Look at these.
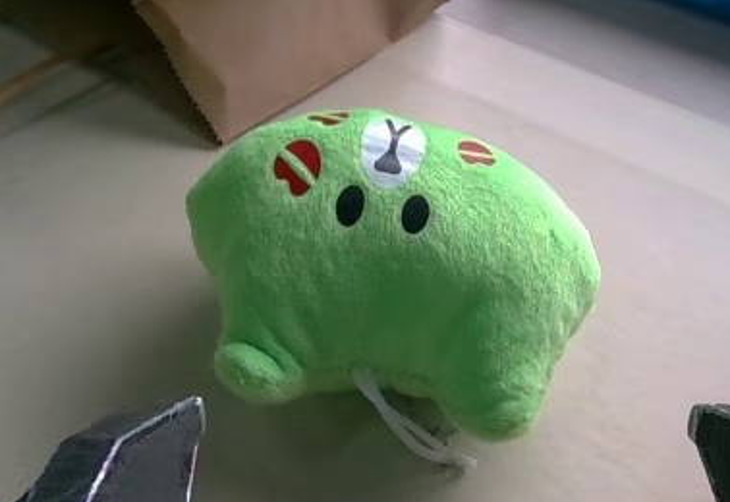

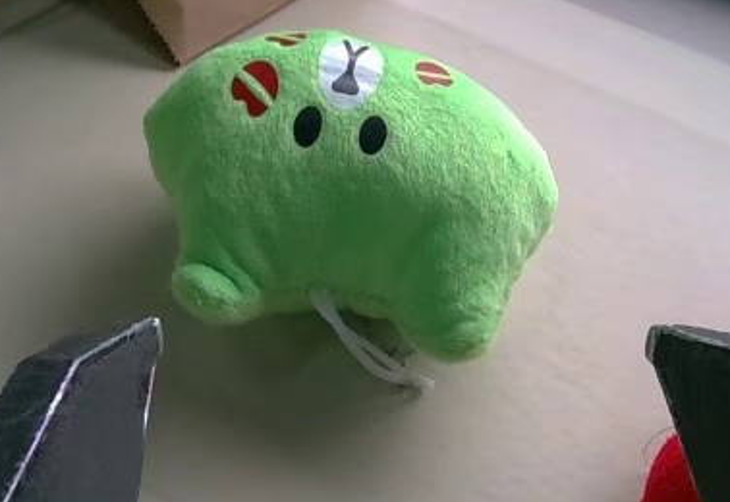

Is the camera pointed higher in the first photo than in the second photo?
Yes
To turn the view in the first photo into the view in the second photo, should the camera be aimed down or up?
Down
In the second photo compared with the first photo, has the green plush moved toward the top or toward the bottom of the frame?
Toward the top
